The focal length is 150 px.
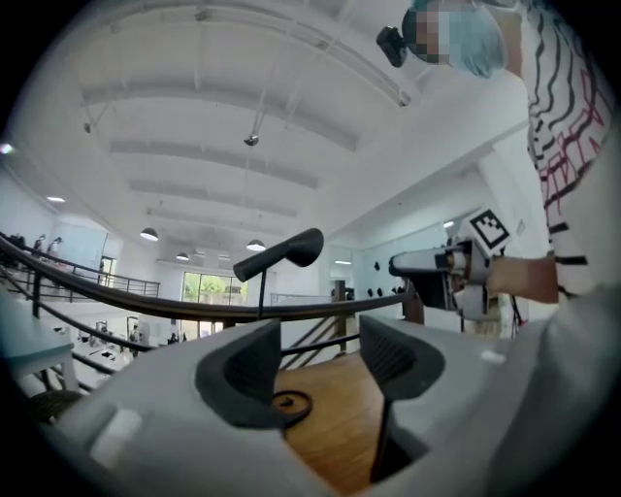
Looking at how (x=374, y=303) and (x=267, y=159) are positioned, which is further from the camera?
(x=267, y=159)

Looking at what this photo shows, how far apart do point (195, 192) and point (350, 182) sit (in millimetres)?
4138

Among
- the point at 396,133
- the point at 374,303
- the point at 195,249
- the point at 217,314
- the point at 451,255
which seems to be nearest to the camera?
the point at 451,255

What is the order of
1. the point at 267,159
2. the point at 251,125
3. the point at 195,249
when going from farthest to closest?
the point at 195,249
the point at 267,159
the point at 251,125

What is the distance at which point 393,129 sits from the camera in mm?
1781

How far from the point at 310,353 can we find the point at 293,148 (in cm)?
372.4

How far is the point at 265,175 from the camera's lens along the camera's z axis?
3142mm

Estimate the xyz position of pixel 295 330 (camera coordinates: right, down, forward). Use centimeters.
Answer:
(-30.2, 128.2, 203.8)

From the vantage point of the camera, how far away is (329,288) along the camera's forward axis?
3613 mm

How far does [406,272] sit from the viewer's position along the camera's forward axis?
0.628ft

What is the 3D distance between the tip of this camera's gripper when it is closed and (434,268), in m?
0.169

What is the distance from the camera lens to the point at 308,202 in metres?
4.257

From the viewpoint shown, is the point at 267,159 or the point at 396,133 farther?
the point at 267,159

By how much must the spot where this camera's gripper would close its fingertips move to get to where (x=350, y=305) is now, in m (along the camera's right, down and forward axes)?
(0.224, 0.332, 0.796)

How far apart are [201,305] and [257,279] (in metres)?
6.507

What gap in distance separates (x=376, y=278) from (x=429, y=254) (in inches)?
167.15

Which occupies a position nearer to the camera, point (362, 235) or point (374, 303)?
point (374, 303)

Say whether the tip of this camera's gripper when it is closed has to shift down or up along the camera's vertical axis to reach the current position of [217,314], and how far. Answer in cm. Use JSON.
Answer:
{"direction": "down", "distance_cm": 25.9}

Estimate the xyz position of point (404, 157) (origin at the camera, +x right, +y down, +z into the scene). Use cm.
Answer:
(120.1, -120.4, 162.3)

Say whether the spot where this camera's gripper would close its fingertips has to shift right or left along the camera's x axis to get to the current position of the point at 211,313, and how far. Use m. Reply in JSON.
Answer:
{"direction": "left", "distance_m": 0.480}

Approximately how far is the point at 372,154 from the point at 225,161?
2978 mm

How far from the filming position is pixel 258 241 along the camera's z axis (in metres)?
3.863

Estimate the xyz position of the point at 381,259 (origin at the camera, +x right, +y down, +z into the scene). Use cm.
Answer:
(188.4, 37.3, 392.6)

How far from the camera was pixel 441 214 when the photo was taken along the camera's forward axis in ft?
8.418

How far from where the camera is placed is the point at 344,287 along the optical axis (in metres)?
2.631

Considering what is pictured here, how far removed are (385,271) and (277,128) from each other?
4.125 meters

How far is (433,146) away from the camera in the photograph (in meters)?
1.237
